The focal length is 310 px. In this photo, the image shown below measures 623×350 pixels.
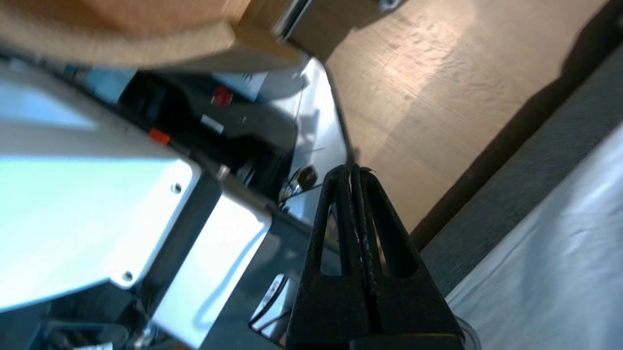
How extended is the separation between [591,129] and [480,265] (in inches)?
10.49

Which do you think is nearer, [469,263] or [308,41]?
[469,263]

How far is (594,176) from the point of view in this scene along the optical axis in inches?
15.03

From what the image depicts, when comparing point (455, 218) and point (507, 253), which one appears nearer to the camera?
point (507, 253)

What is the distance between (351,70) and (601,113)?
49.7 cm

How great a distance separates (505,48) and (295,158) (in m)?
0.568

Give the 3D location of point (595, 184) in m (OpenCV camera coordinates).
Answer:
(0.342, 0.010, 0.375)

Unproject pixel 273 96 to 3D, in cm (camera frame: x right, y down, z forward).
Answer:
(-6.9, -14.0, 55.4)

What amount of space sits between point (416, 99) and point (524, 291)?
524mm

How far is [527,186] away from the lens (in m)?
0.524

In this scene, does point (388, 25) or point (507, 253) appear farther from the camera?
point (388, 25)

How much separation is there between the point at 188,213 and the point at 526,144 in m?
0.652

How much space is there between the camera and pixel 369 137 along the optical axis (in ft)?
2.682

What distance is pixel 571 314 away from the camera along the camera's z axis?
0.978 feet

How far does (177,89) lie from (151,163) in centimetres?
39.1

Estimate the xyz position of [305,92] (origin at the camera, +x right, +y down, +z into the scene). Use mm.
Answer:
(-12, -143, 537)

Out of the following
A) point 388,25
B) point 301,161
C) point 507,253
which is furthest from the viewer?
point 388,25

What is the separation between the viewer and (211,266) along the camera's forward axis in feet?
0.922

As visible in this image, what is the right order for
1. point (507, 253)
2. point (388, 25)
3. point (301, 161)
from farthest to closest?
1. point (388, 25)
2. point (301, 161)
3. point (507, 253)

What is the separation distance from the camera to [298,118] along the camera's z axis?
0.552 meters

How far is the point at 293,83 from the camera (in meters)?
0.539

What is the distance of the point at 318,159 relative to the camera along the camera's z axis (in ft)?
1.857

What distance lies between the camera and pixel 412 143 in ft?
2.625
